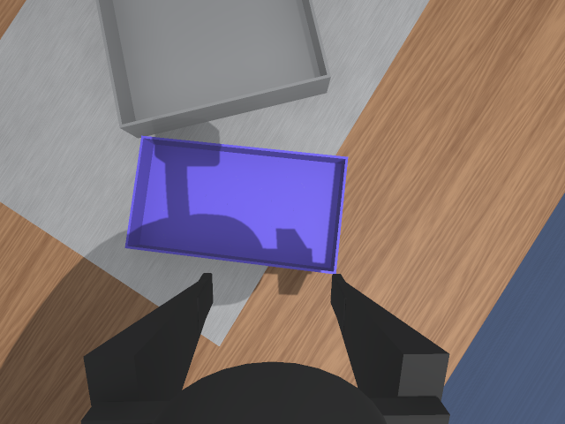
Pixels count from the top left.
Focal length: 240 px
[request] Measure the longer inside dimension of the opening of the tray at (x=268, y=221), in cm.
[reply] 16 centimetres
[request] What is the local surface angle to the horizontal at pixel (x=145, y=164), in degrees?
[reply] 90°
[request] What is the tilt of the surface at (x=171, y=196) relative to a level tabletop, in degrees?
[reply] 0°
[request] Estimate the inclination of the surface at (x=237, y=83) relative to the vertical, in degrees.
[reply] 90°
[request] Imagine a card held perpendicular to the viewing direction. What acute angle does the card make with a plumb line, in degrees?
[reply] 86°
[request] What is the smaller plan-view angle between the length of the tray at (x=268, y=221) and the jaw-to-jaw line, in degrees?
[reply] 6°
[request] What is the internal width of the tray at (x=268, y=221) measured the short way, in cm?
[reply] 8 centimetres
